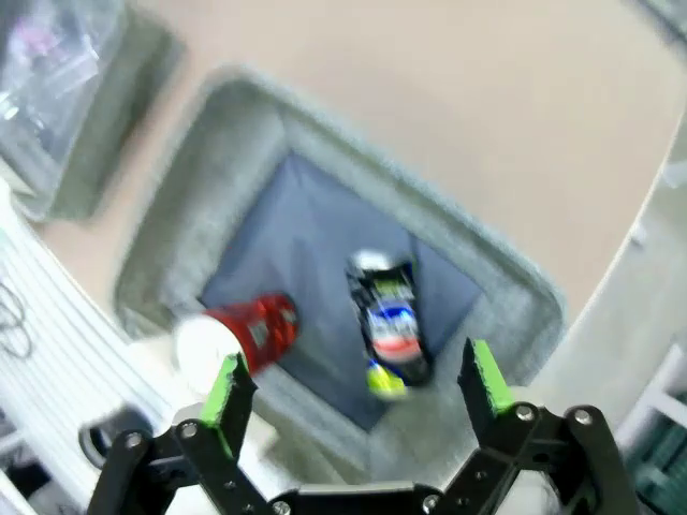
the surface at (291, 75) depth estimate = 29 cm
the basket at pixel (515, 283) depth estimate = 26 cm
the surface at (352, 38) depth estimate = 28 cm
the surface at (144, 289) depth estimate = 29 cm
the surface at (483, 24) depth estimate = 26 cm
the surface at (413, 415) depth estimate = 28 cm
